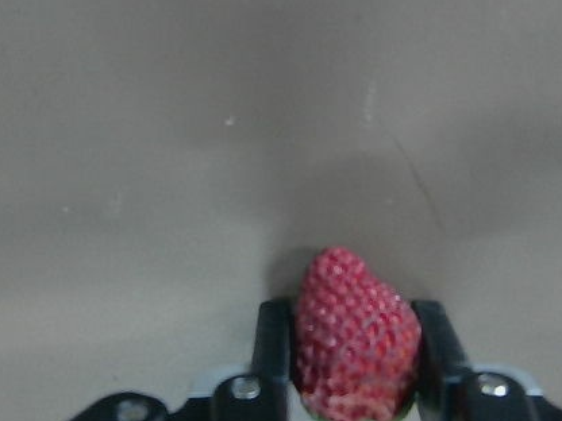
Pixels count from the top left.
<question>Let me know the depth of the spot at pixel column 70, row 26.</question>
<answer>Roughly 13.7 cm from the viewpoint.</answer>
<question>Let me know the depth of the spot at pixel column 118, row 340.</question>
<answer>Roughly 16.2 cm from the viewpoint.</answer>
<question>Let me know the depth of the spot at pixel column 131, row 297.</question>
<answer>Roughly 15.8 cm from the viewpoint.</answer>
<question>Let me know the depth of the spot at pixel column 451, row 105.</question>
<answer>Roughly 13.4 cm from the viewpoint.</answer>
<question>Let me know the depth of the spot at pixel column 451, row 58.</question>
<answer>Roughly 13.1 cm from the viewpoint.</answer>
